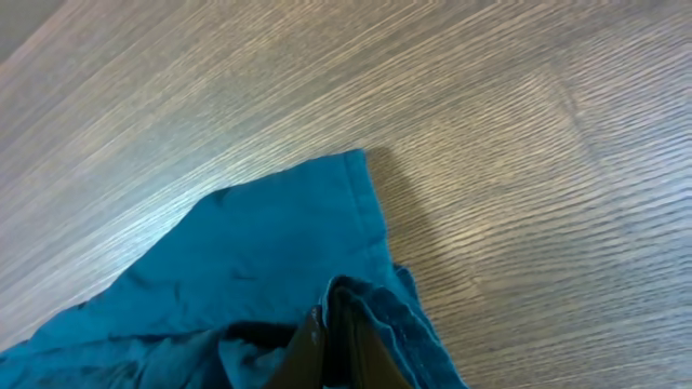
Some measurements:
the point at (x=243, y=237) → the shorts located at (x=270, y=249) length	1.8 centimeters.
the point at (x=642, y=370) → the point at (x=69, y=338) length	36.3 centimeters.
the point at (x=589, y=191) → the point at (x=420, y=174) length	8.2 centimeters.
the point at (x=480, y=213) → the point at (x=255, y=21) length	20.1 centimeters.
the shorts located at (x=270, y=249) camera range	20.4 centimeters.
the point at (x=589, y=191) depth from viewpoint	16.8 centimeters.
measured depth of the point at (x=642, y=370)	15.4 centimeters.
